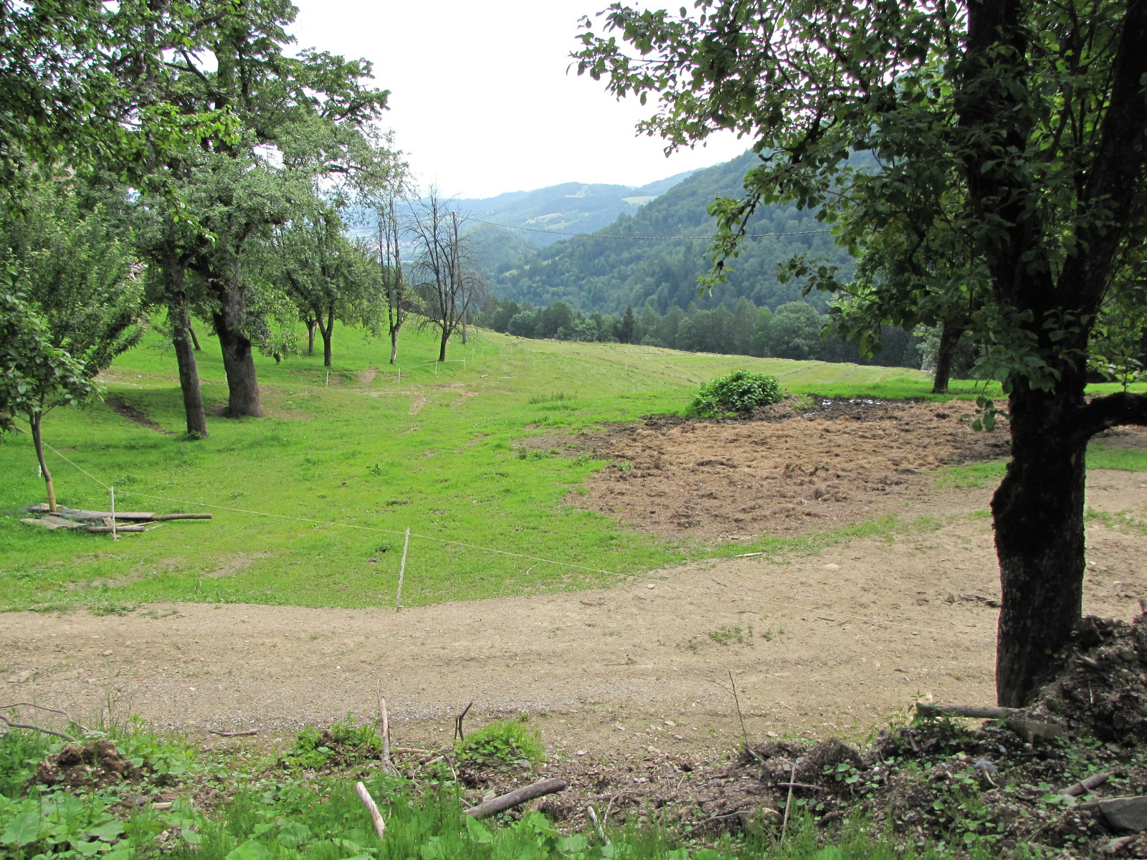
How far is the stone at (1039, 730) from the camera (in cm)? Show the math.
Opposite edges: (1006, 723), (1065, 734)
Actual span ~ 40.3 cm
Apparent span = sqrt((1065 - 1006)**2 + (734 - 723)**2) = 60 px
Focal length ~ 670 px
Distance = focal length * actual span / apparent span = 670 * 40.3 / 60 = 450.0 cm
